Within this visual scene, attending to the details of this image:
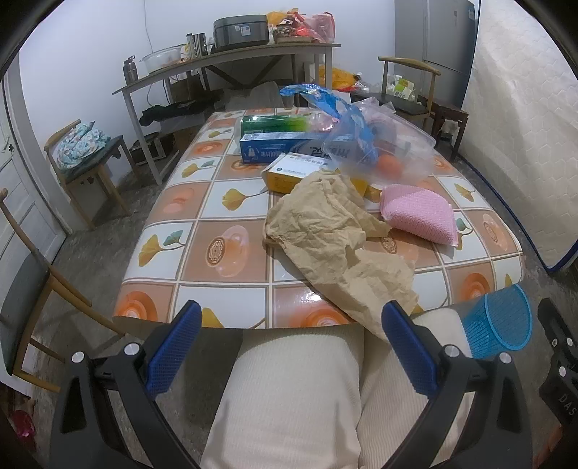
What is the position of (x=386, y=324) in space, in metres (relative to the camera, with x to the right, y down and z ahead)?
(0.049, 0.041, 0.100)

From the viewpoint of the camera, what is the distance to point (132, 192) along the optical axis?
1268 mm

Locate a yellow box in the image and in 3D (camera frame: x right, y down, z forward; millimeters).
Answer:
(296, 173), at (10, -95, 296)

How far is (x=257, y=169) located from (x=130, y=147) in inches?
68.89

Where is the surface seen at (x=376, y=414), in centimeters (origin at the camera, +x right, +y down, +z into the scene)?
(9.6, 18.9, 17.7)

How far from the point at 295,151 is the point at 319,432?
0.40 metres

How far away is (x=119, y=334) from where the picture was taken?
0.63 metres

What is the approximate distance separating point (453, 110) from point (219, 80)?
6.402 feet

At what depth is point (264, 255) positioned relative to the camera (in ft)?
0.81

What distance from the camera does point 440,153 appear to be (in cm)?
136.7

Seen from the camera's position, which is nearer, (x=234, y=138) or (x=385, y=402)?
(x=385, y=402)

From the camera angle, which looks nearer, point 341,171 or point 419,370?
point 419,370

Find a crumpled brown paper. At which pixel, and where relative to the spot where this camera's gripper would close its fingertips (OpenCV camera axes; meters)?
(336, 245), offset (0.043, -0.032, 0.070)

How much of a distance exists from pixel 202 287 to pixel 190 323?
0.440 ft

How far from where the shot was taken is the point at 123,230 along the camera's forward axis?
1017mm

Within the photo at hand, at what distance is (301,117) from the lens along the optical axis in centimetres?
37.8

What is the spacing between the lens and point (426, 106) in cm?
105.3

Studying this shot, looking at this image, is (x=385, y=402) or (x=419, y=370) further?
(x=385, y=402)

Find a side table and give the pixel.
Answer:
[241,53]

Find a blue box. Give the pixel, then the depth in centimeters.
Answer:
[275, 148], 36.9 centimeters

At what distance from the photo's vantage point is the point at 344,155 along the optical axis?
10.75 inches

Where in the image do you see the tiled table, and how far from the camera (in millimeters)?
(217, 253), 250 millimeters
